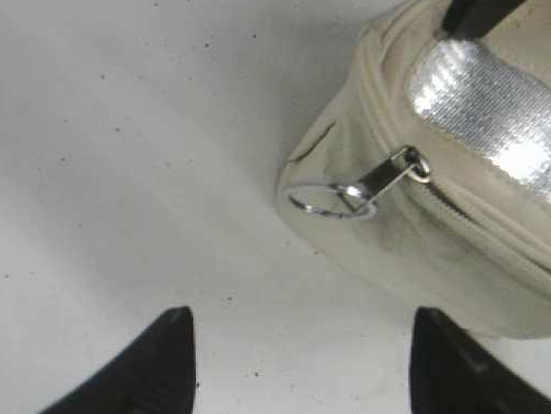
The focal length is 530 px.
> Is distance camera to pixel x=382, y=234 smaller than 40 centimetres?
yes
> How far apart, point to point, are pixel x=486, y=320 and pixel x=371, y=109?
about 9.6 centimetres
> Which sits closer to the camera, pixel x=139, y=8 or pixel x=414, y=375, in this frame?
pixel x=414, y=375
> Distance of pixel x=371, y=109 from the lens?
about 15.6 centimetres
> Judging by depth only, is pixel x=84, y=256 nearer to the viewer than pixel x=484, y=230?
no
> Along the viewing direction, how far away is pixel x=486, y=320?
about 19.8 centimetres
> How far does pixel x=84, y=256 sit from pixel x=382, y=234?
about 15.4 centimetres
